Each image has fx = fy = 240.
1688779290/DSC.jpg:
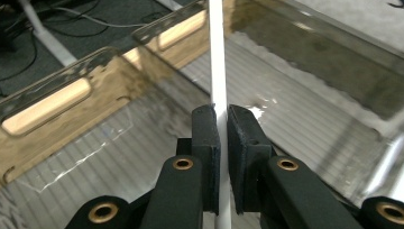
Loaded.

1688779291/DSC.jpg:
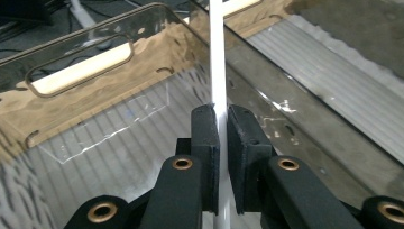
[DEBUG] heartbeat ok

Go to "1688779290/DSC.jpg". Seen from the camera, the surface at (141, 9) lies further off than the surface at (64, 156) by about 1.298 meters.
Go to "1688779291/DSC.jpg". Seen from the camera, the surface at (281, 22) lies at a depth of 0.315 meters.
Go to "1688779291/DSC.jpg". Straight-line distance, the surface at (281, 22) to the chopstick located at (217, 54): 0.237 meters.
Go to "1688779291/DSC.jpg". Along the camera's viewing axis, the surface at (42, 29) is 1.275 meters out.
